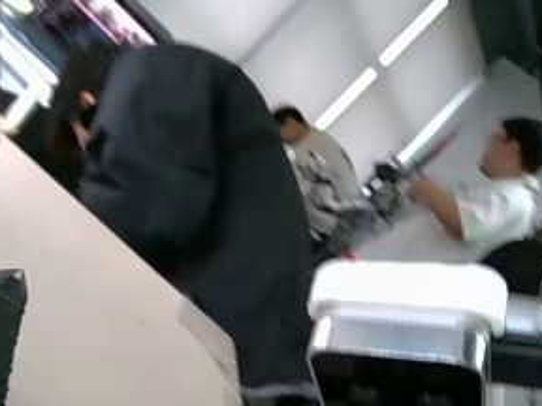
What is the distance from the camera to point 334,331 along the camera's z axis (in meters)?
0.178

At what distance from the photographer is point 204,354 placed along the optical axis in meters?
0.589

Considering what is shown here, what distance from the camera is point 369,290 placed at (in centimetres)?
17.8

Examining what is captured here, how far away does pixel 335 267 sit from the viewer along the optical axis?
0.617 feet

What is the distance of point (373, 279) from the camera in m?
0.180
